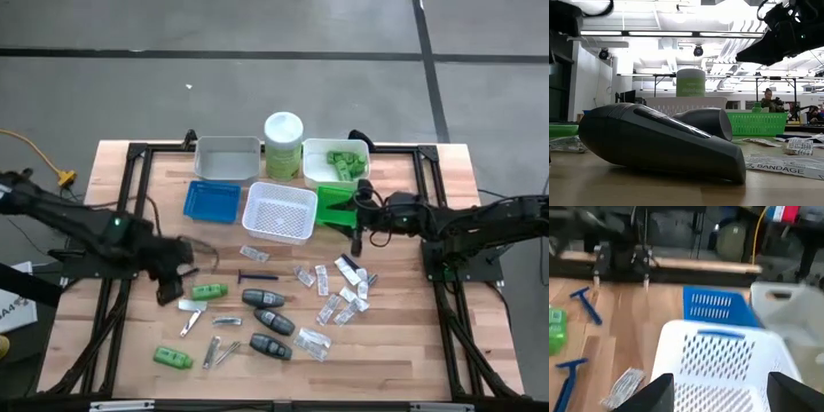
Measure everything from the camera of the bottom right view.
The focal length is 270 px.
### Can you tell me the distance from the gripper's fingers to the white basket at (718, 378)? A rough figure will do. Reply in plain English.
27 centimetres in a straight line.

